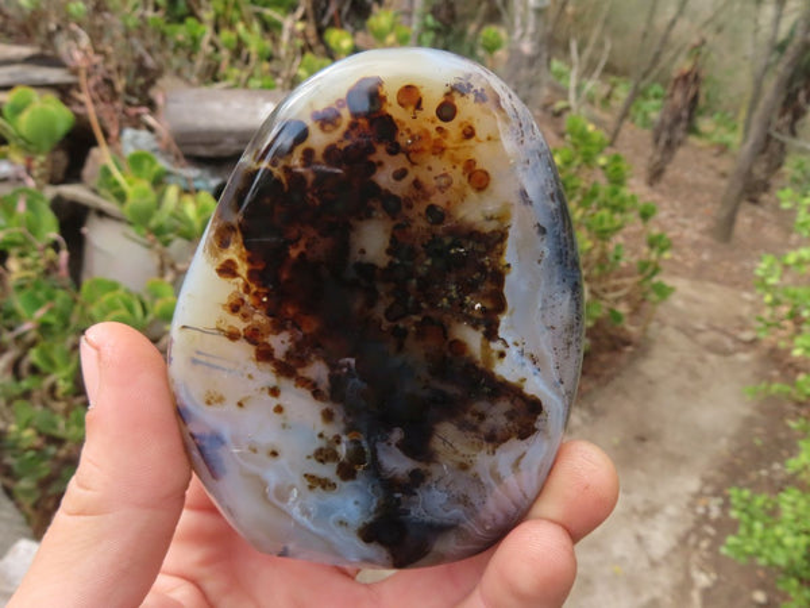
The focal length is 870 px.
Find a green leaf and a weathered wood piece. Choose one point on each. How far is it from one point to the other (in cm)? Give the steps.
Green leaf: pixel (45, 123), depth ≈ 80.7 cm
Weathered wood piece: pixel (216, 119), depth ≈ 113.1 cm
Offset in the image plane ≈ 11.4 cm
Depth offset = 113.1 - 80.7 = 32.4 cm
Distance = sqrt(offset in the image plane^2 + depth offset^2) = sqrt(11.4^2 + 32.4^2) = 34.3 cm
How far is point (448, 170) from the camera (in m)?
0.523
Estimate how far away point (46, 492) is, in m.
0.916
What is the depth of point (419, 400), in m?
0.542
